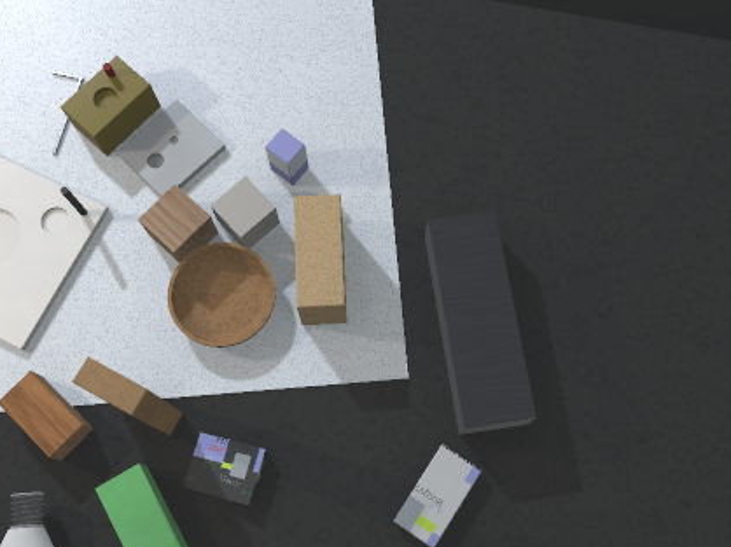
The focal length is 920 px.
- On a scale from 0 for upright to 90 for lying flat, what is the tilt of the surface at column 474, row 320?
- 90°
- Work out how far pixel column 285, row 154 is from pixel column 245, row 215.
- 2.4 in
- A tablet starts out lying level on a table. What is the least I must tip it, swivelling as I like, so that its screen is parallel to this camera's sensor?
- 16°
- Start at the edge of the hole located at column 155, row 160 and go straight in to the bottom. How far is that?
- 0.3 in
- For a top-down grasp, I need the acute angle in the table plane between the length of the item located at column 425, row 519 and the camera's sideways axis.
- 56°
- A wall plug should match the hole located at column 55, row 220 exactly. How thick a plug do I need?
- 1.0 in
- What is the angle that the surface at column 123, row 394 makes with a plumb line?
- 90°
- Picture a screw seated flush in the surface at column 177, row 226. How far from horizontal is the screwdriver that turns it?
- 90°
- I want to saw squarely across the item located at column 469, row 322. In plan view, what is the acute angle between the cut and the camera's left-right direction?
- 7°
